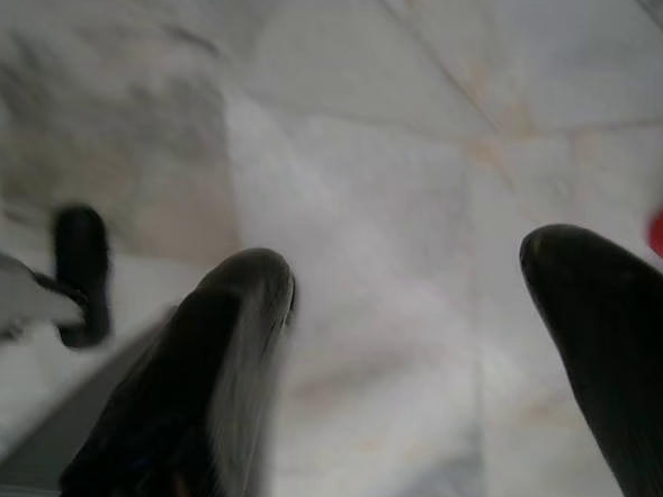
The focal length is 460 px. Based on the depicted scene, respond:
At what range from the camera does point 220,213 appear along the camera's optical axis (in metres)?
0.627

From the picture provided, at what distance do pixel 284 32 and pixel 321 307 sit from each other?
1.240 ft

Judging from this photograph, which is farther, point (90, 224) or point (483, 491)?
point (483, 491)

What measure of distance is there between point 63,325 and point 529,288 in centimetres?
59.2

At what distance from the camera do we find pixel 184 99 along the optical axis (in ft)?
2.010

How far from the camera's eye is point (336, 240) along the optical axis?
637 mm

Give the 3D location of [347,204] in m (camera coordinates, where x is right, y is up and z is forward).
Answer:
(0.022, 0.061, 0.633)

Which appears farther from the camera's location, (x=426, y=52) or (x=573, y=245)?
(x=426, y=52)

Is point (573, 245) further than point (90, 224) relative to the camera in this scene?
No

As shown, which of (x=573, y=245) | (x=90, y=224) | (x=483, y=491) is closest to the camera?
(x=573, y=245)

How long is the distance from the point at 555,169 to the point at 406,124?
0.727 feet

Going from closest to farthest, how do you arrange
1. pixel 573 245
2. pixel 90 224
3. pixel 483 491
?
pixel 573 245, pixel 90 224, pixel 483 491

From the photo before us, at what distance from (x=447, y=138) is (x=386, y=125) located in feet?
0.285

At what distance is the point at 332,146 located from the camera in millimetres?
626

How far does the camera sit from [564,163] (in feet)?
2.114

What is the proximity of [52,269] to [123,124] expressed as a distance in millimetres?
209

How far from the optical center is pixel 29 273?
0.450 metres

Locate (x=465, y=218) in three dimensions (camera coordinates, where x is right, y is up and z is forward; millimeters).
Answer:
(189, 41, 642)

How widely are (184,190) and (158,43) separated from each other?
0.645 ft

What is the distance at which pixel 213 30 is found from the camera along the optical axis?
1.992 feet

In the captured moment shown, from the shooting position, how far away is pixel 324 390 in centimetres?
65.5

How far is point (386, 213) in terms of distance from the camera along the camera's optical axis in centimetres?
63.7

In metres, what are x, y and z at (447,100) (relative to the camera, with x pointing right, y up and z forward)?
(0.160, 0.203, 0.629)
